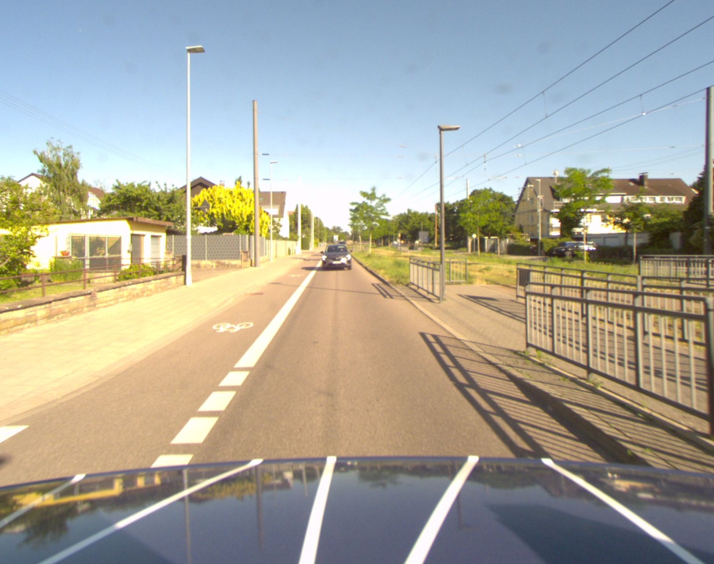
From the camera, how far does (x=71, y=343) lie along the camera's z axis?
23.0ft

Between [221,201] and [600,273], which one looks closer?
[600,273]

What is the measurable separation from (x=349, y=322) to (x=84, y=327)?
542 cm

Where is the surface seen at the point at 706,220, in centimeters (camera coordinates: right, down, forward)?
(2143, -387, 2707)

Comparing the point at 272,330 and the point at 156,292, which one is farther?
the point at 156,292

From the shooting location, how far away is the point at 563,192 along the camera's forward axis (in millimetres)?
23755

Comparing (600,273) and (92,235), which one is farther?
(92,235)

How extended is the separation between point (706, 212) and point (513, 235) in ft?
107

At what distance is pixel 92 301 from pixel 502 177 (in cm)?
2416

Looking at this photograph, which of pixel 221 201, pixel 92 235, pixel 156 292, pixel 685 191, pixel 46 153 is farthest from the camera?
pixel 685 191

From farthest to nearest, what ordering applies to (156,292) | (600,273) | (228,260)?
(228,260) > (600,273) > (156,292)

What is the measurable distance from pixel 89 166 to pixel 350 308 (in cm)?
4111

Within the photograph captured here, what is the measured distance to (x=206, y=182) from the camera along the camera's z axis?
4996 centimetres

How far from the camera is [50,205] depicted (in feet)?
36.3

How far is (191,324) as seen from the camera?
895cm

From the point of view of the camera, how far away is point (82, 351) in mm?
6584

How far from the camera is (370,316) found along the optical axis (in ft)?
32.9

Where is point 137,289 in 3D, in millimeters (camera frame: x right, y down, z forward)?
(-6194, 207, 11428)

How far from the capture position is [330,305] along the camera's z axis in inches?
462

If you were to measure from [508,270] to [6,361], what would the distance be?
22.0 metres

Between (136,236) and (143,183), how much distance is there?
34.8 feet

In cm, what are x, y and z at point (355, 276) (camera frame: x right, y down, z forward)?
(-20, -36, 2189)

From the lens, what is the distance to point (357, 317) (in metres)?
9.85
